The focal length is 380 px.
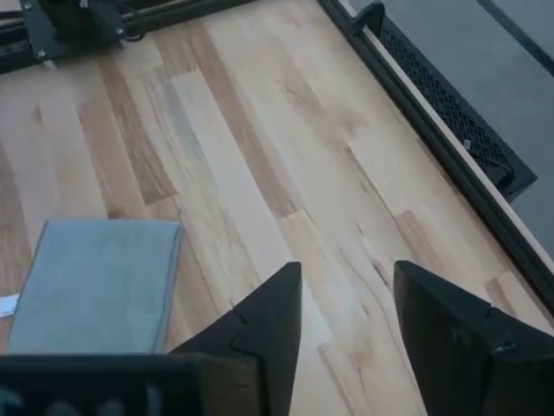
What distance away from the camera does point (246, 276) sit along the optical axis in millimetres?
422

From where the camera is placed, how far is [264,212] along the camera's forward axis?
456mm

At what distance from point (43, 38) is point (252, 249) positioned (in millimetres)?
435

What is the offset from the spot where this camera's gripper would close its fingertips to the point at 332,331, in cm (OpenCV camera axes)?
(3.9, 11.1, 28.4)

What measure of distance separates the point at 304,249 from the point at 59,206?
0.978ft

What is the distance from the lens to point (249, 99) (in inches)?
20.95

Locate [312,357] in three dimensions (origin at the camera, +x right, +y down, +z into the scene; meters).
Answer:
(0.037, 0.154, 0.381)

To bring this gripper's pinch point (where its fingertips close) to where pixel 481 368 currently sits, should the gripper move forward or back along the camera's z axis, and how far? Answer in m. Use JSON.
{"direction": "back", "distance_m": 0.050}

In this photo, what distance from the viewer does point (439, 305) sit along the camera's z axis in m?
0.07

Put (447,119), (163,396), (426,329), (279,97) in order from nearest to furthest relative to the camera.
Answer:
(163,396), (426,329), (279,97), (447,119)

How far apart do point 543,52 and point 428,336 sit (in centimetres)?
223.7

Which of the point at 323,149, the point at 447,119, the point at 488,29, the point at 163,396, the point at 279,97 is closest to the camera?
the point at 163,396

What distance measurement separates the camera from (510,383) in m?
0.05

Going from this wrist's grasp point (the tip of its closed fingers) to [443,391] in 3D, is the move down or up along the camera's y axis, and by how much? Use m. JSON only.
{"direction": "down", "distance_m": 0.018}

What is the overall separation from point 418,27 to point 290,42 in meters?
1.59

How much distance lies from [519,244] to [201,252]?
0.37 meters

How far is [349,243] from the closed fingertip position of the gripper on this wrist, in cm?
33.2

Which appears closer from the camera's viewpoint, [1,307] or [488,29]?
[1,307]

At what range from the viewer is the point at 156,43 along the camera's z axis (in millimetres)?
588

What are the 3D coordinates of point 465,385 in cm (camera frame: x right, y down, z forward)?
(3.3, 3.1, 6.3)

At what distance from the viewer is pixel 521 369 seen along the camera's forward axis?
4.8cm

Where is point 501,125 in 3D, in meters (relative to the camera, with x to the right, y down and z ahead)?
(0.979, -0.360, 1.539)

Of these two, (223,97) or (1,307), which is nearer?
(1,307)

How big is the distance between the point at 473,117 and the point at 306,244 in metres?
0.64

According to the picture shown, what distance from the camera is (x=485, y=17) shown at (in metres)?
1.85

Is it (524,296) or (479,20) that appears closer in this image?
(524,296)

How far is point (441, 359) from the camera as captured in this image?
72mm
